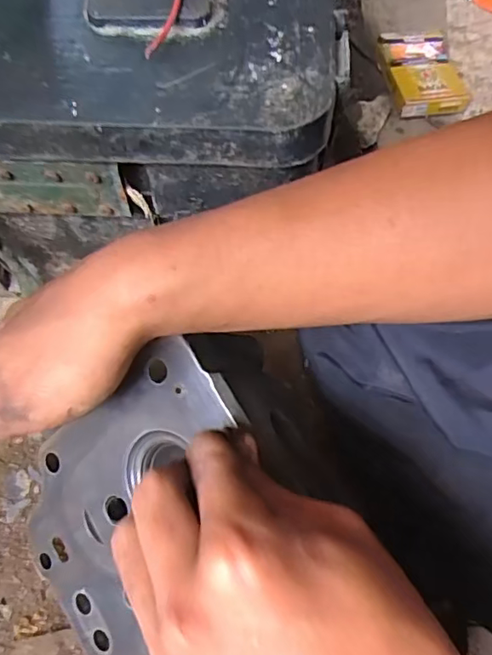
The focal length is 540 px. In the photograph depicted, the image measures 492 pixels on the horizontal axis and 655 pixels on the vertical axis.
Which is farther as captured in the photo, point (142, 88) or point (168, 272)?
point (142, 88)

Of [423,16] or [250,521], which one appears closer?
[250,521]

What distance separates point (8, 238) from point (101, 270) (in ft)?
0.814

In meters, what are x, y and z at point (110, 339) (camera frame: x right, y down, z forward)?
(-0.056, 0.005, 0.222)

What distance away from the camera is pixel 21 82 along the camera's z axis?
11.54 inches

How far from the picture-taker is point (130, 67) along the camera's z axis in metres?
0.300

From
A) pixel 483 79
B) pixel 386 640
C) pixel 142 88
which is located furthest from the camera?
pixel 483 79

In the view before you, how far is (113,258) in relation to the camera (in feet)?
0.731

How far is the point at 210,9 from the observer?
0.310 metres

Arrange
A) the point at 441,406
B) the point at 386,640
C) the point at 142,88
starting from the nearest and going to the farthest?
1. the point at 386,640
2. the point at 441,406
3. the point at 142,88

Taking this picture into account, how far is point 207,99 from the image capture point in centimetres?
29.3

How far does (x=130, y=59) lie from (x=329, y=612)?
0.286 metres

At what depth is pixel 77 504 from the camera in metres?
0.297

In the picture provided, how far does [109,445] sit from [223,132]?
0.174 m

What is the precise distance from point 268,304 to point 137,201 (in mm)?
167

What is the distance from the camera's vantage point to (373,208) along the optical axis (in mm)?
221

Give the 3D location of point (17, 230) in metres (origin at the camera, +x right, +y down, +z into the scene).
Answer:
(-0.176, -0.074, 0.420)

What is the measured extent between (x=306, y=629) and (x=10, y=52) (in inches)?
12.46

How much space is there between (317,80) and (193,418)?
0.625ft

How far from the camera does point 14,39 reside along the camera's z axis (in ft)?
1.006

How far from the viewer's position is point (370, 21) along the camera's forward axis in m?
0.631

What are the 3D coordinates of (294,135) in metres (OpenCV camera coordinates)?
(0.025, -0.100, 0.292)

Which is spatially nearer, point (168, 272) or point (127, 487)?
point (168, 272)
